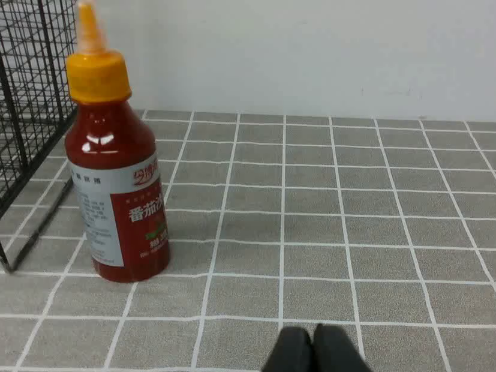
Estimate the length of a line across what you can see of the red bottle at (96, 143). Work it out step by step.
Actual size: about 5.1 cm
Endpoints: (66, 151), (152, 131)
Size in the image = sqrt((152 - 66)^2 + (151 - 131)^2) = 88 px
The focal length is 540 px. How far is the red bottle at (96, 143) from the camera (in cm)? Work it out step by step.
Distance from the camera = focal length * actual size / size in the image = 540 * 5.1 / 88 = 31.3 cm
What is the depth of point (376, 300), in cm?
38.0
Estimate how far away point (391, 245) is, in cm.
43.4
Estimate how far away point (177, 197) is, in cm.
47.0
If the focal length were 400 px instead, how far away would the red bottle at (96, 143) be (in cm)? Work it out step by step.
Distance from the camera = focal length * actual size / size in the image = 400 * 5.1 / 88 = 23.2 cm
